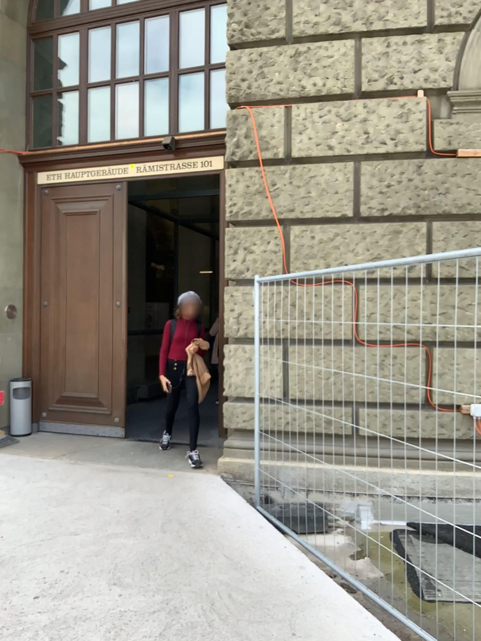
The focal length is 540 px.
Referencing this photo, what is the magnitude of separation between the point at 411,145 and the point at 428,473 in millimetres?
2652

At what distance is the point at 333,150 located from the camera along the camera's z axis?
4.47m

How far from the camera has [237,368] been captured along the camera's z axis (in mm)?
4625

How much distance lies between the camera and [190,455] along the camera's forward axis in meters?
4.95

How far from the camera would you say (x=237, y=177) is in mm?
4621

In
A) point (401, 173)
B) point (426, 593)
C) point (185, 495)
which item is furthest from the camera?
point (401, 173)

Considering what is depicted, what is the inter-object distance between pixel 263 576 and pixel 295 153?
3.23 m

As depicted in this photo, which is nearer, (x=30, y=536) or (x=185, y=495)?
(x=30, y=536)

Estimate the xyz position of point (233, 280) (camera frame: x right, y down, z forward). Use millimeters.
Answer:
(-73, -329, 4629)

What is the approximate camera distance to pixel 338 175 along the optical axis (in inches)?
175

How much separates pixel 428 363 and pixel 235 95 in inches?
109

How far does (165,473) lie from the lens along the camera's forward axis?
459cm

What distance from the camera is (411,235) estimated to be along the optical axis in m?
4.35

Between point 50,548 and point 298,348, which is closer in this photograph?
point 50,548

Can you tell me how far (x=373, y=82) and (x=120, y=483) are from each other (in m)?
3.89

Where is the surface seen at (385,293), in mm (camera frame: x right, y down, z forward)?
(1153, -205, 4297)

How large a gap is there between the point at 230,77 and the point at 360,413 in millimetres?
3072

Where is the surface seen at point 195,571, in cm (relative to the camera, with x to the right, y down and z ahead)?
(-26, 142, 302)

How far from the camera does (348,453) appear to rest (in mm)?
4426

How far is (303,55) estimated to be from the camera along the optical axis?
4.50 m

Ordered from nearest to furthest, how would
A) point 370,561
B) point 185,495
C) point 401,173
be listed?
point 370,561 < point 185,495 < point 401,173

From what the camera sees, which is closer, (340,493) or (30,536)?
(30,536)

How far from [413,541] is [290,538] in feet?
3.40
